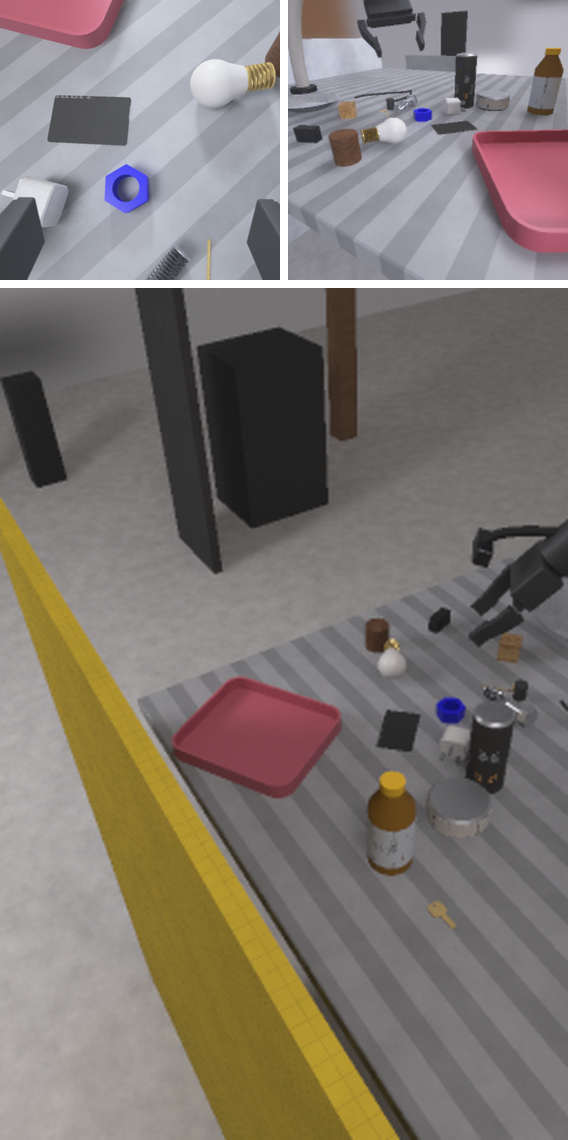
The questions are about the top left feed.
The depth of the spot at pixel 17,100 is 11.7 in.
Looking through the camera, the bulb near 229,81 is about 8.8 in away.
Looking at the hex key near 208,259 and the card near 90,120, the camera sits closer to the hex key.
distance from the plug near 44,196 to the hex key near 208,259 is roughly 6.1 in
The spot at pixel 93,121 is at a depth of 10.9 in.
The camera sees the spot at pixel 159,276 at a depth of 8.3 in.
